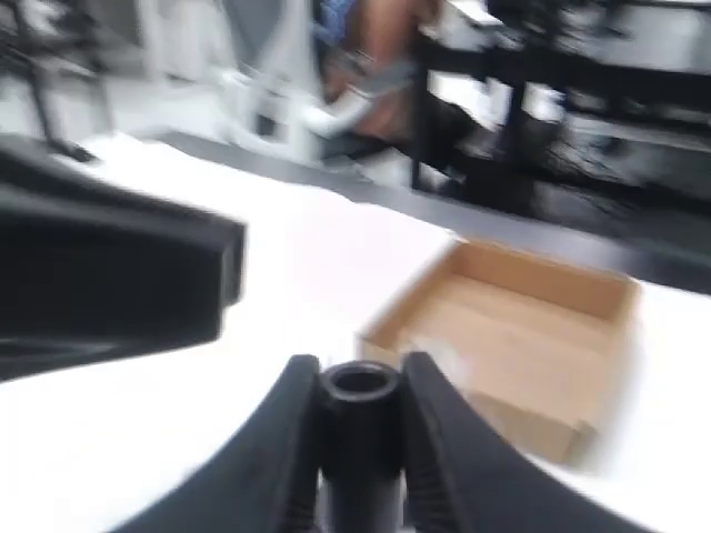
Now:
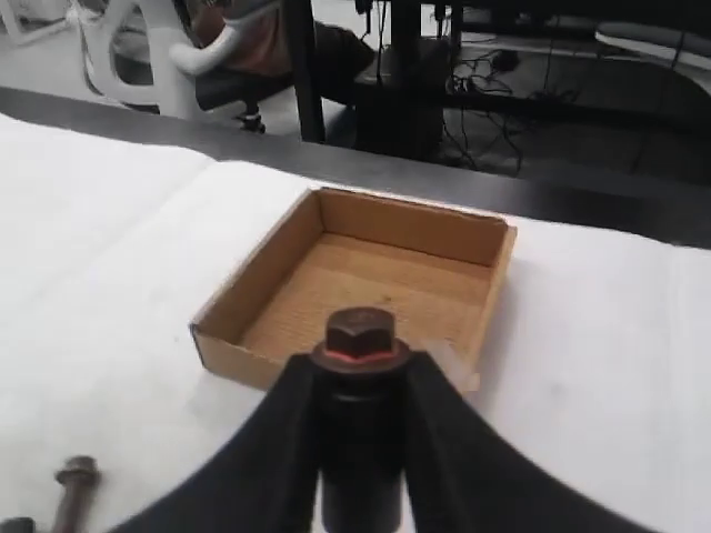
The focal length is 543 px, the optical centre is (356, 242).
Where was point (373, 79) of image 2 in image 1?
[488, 155]
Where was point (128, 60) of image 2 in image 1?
[268, 119]
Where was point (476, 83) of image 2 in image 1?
[585, 168]
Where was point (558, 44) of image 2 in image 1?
[675, 138]
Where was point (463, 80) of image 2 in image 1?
[572, 164]
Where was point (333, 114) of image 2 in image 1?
[440, 183]
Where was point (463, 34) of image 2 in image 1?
[576, 120]
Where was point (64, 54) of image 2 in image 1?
[205, 109]
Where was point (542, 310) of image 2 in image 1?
[657, 366]
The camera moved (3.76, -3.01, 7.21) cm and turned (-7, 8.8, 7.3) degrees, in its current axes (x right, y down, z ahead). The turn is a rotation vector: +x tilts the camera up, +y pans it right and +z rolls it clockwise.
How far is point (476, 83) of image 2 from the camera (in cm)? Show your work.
Same point in image 1: (585, 168)
Lens distortion: small
Without the rotation = (585, 168) rotated by (7, -8.8, -7.3) degrees = (482, 81)
Shift in x = 482 - 476 = 6 px, too small to triangulate
Depth ≈ 225.1 cm
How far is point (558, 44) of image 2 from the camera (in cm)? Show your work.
Same point in image 1: (675, 138)
Lens distortion: small
Without the rotation = (675, 138) rotated by (7, -8.8, -7.3) degrees = (561, 44)
Shift in x = 561 - 558 = 3 px, too small to triangulate
Depth ≈ 252.5 cm
